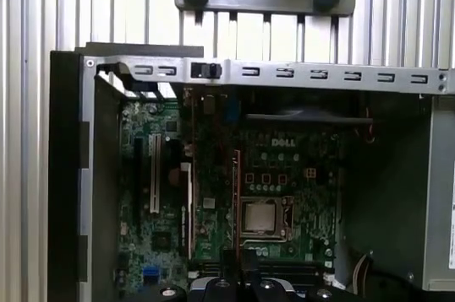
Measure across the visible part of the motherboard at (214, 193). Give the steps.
Physical size: about 24.5 cm
Endpoints: (121, 190), (337, 199)
Apparent size = sqrt((337 - 121)^2 + (199 - 190)^2) = 216 px
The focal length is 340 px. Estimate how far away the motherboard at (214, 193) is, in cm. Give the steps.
Distance = focal length * physical size / apparent size = 340 * 24.5 / 216 = 38.6 cm
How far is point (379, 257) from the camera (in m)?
0.300
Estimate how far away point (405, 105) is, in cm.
26.4
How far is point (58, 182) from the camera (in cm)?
21.8
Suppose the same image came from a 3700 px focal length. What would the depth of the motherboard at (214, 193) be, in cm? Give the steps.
Distance = focal length * physical size / apparent size = 3700 * 24.5 / 216 = 419.7 cm
